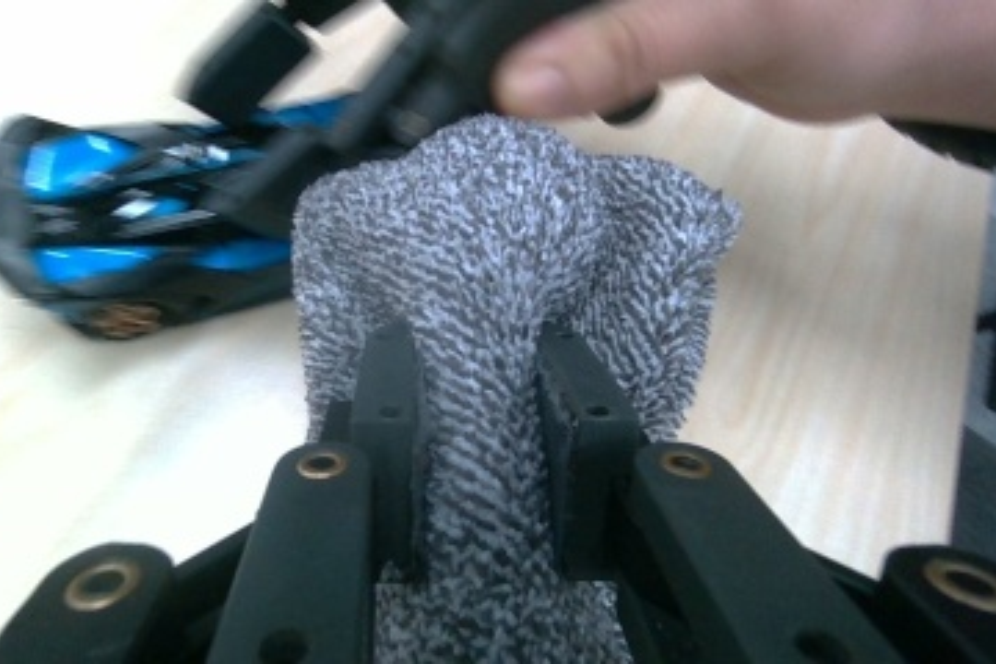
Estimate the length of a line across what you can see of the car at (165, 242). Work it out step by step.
Physical size ≈ 6.6 cm
Edges: (157, 124), (171, 326)
Size in pixels = √((171 - 157)² + (326 - 124)²) = 202 px
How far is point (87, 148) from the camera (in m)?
0.184
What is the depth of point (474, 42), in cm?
12.9
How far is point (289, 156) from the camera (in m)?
0.154
